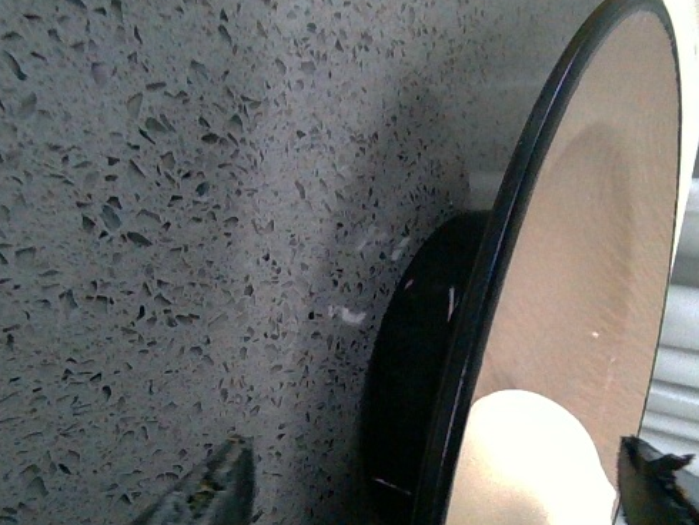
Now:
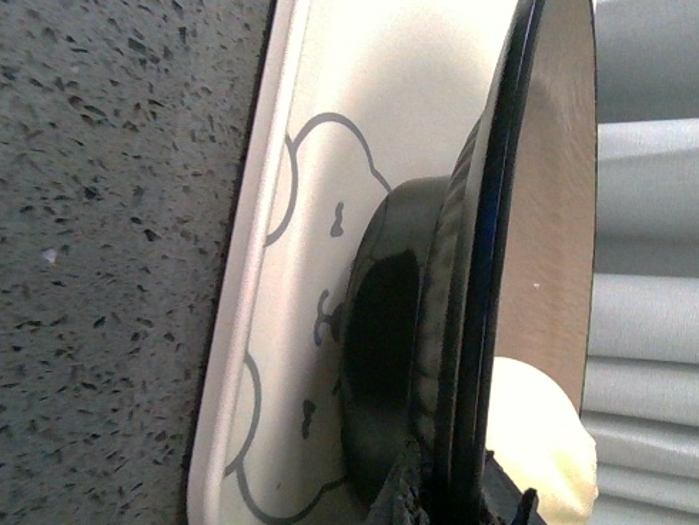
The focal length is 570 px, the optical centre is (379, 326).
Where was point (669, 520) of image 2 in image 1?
out of view
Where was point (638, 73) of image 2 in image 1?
out of view
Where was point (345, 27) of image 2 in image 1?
hidden
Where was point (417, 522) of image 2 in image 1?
on the gripper
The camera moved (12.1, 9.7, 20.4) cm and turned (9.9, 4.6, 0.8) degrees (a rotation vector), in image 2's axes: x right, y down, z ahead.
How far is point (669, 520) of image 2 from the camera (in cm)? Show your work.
In image 1: out of view, so can't triangulate
Depth by eye ≈ 34.4 cm
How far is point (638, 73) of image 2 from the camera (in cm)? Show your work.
In image 1: out of view, so can't triangulate
Depth by eye ≈ 42.0 cm
